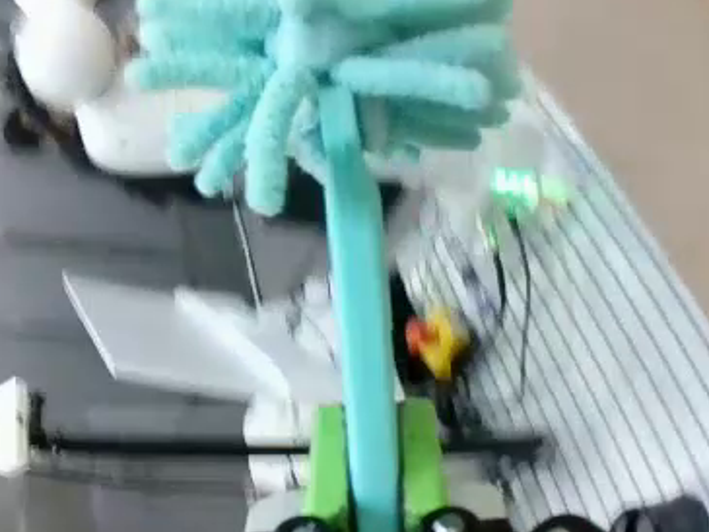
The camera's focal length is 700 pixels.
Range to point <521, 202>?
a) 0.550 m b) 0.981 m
b)
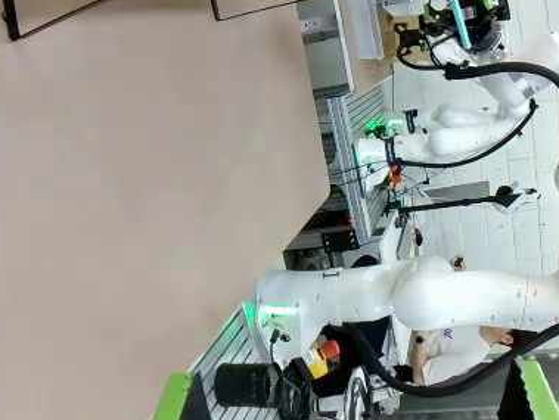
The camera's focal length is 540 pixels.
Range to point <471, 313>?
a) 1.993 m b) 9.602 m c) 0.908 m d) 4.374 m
c)
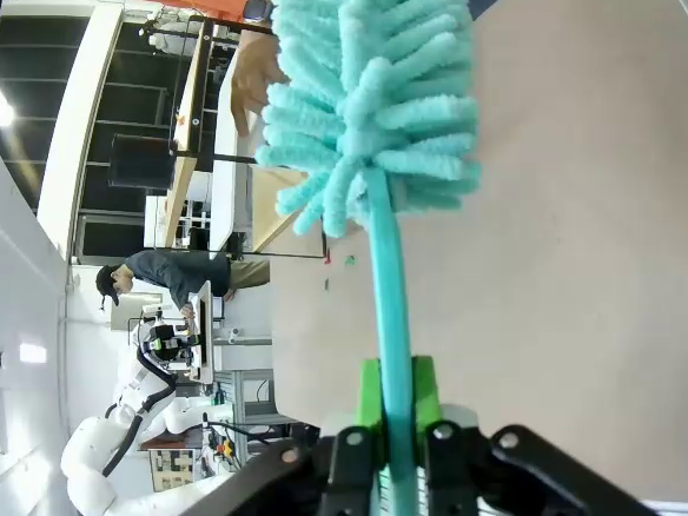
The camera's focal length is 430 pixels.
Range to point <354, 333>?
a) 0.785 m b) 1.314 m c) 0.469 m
a)
